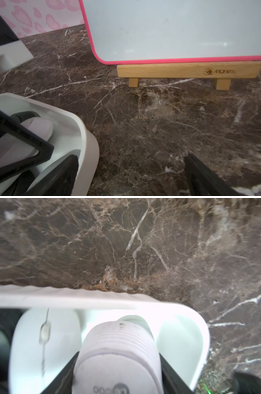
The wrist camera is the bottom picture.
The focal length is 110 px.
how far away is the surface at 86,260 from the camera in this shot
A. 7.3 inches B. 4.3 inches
B
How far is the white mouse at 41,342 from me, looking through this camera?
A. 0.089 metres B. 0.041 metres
A
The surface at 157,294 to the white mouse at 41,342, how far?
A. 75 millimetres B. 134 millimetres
B
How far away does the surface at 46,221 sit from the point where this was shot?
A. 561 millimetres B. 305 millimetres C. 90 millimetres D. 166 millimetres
C
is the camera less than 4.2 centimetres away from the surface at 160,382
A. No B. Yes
A
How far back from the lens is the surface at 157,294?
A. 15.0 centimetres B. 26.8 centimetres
A
